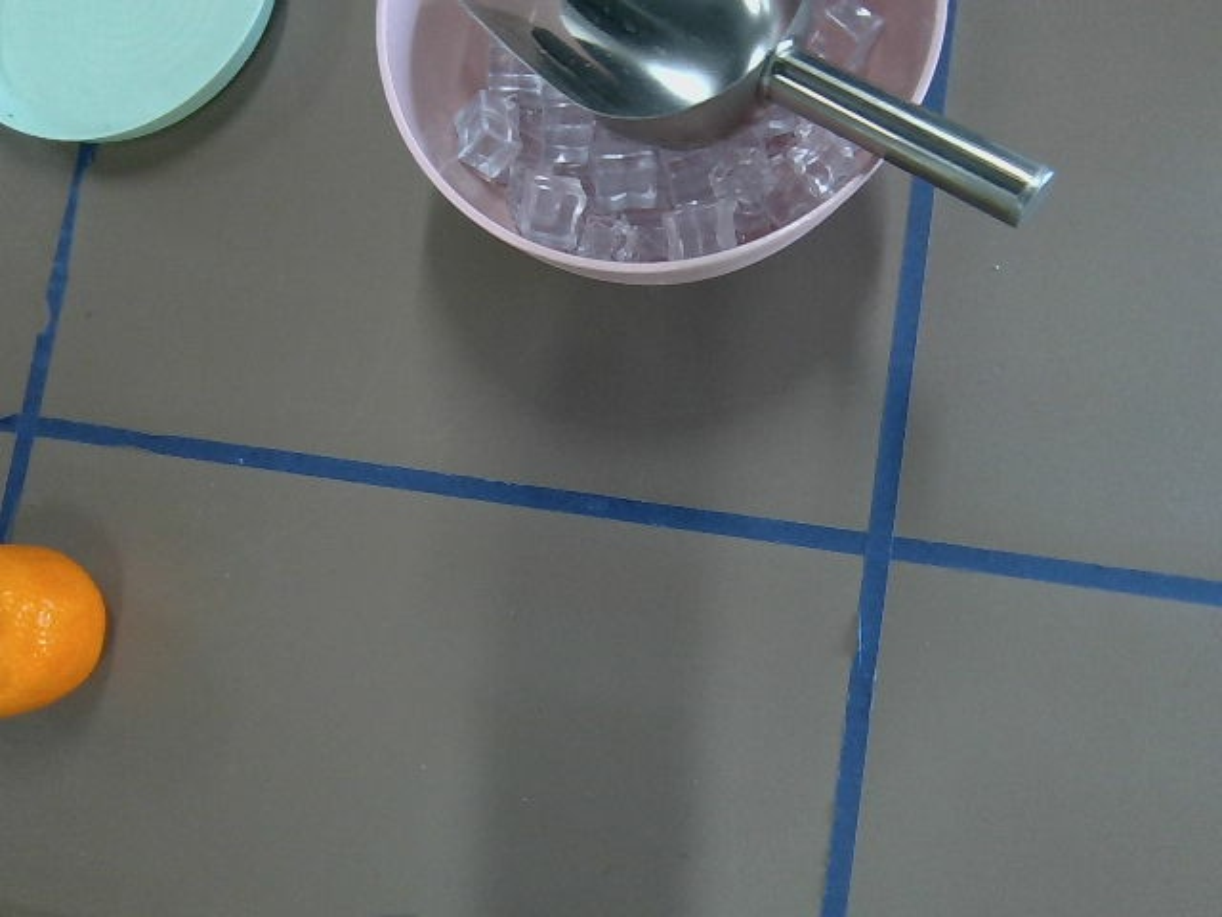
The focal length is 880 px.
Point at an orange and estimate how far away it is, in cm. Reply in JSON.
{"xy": [52, 612], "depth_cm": 37.2}
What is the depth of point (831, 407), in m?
0.382
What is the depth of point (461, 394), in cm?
40.3
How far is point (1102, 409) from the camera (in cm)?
36.8
